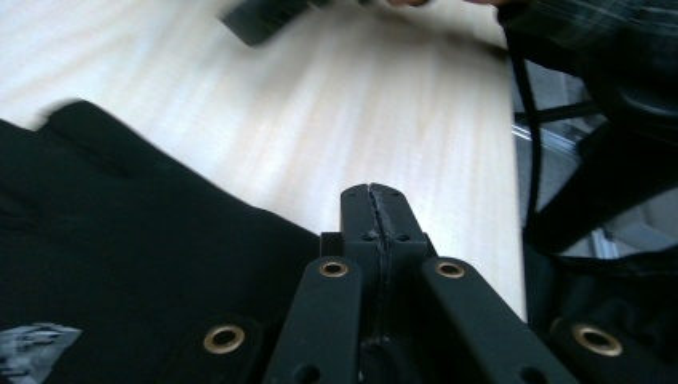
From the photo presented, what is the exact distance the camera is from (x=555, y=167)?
134.3 centimetres

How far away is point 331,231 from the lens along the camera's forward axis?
0.165 metres

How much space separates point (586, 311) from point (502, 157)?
16.7cm

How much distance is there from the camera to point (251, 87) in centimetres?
19.5

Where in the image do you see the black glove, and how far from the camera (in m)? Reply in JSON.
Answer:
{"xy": [120, 240], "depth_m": 0.123}

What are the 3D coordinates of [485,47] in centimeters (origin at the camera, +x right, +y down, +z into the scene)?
(12.2, -12.2, 28.9)

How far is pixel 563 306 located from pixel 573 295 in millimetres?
16

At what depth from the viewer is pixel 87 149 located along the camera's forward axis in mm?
150

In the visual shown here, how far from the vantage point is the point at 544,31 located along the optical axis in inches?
10.19

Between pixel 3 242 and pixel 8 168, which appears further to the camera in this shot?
pixel 8 168

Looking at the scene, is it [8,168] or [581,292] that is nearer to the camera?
[8,168]

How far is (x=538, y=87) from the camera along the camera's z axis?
152.0cm

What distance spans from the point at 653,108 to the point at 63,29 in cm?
39.3

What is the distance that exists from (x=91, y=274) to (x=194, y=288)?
1.23 inches

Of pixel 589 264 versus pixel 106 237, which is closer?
pixel 106 237

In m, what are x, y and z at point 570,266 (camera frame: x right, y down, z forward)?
(0.220, 0.070, 0.328)

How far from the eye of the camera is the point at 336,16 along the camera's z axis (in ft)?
0.822

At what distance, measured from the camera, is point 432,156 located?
20.9cm
